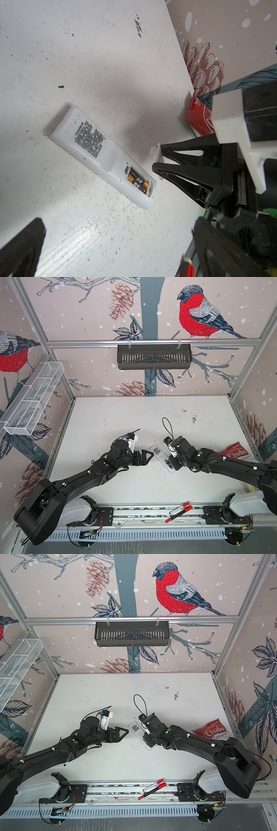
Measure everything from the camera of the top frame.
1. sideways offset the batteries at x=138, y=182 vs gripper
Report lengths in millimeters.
33 mm to the right
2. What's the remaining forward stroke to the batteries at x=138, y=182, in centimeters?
approximately 11.7 cm
